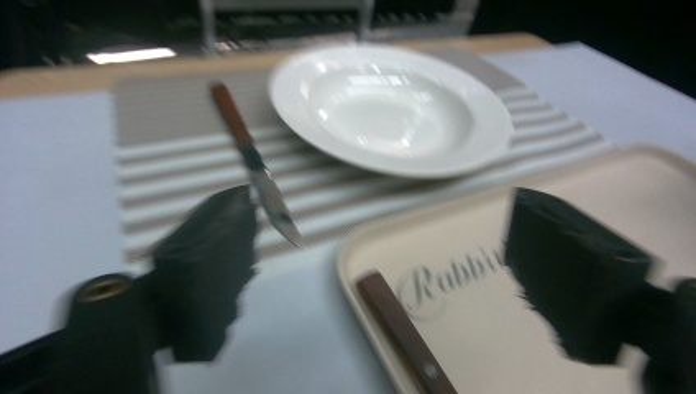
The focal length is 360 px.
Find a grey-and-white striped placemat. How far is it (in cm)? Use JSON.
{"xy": [178, 158], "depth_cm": 27.5}
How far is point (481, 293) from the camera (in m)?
0.22
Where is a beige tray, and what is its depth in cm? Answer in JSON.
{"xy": [430, 248], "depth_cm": 24.1}
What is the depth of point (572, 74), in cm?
50.1
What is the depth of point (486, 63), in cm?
49.1
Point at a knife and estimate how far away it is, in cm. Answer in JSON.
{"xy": [260, 174], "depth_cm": 27.0}
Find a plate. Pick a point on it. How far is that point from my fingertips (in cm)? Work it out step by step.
Where the fingertips would meet: pixel (378, 221), depth ~ 11.4 cm
Plate: pixel (375, 102), depth ~ 35.8 cm
Forward = object depth - fingertip depth = 35.8 - 11.4 = 24.4 cm
Right of the fingertips ~ 1.7 cm
Down from the fingertips ~ -10.3 cm
Straight-line distance = sqrt(forward**2 + right**2 + down**2) = sqrt(24.4**2 + 1.7**2 + (-10.3)**2) = 26.5 cm
